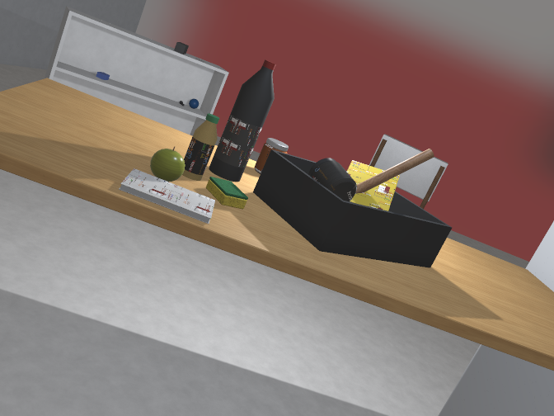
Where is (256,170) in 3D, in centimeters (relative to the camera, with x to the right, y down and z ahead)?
(-5.9, -11.0, 165.3)

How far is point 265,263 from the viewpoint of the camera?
1.09 meters

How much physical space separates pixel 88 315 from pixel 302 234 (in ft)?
3.39

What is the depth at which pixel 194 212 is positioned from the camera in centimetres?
108.1

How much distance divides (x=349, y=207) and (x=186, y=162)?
15.52 inches

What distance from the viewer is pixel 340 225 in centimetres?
121.3

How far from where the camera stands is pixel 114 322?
1.97 metres

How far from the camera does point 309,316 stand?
2677 mm

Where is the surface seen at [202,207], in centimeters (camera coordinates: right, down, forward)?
(-14.9, -0.1, 112.2)

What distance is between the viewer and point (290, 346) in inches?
91.91

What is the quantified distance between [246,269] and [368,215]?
170.7 centimetres

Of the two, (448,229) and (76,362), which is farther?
(76,362)

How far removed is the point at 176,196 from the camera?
44.22 inches

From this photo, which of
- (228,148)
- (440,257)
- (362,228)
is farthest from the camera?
(440,257)

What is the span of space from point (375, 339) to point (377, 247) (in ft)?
5.09

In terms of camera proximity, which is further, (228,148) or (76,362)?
(76,362)

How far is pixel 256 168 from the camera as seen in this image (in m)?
1.65
